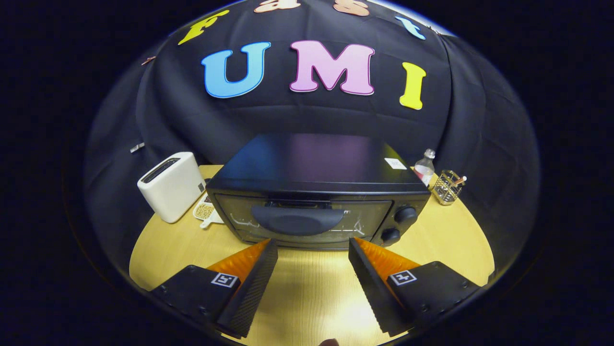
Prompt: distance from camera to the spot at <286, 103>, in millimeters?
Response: That's 605 millimeters.

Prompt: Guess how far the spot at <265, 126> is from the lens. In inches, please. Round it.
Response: Close to 26 inches.

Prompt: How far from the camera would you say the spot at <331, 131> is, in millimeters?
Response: Looks like 696 millimeters.

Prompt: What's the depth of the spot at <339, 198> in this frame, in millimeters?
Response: Estimated at 173 millimeters.

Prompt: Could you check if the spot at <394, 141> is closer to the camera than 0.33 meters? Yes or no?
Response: no

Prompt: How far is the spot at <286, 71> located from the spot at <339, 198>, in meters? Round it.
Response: Approximately 0.66 meters.

